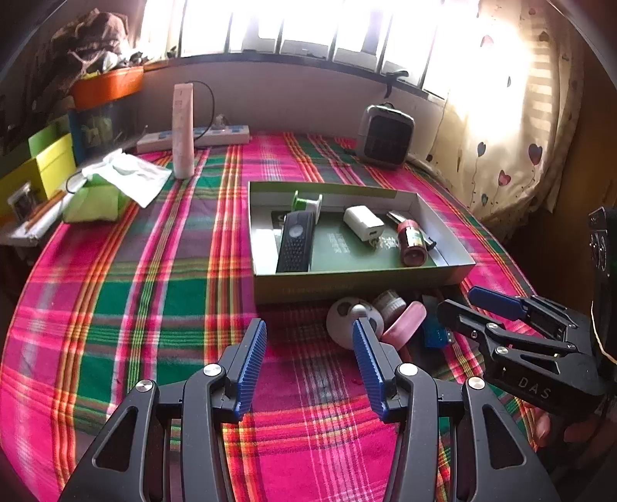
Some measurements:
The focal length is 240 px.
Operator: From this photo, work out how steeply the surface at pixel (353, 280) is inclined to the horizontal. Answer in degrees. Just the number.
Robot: 89
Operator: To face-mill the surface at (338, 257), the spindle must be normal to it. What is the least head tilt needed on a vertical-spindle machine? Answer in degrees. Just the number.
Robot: 1
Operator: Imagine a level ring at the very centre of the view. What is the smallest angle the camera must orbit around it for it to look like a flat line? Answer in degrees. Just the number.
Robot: 42
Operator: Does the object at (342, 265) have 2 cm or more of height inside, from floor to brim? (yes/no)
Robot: Yes
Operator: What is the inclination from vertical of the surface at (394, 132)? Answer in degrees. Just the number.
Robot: 7
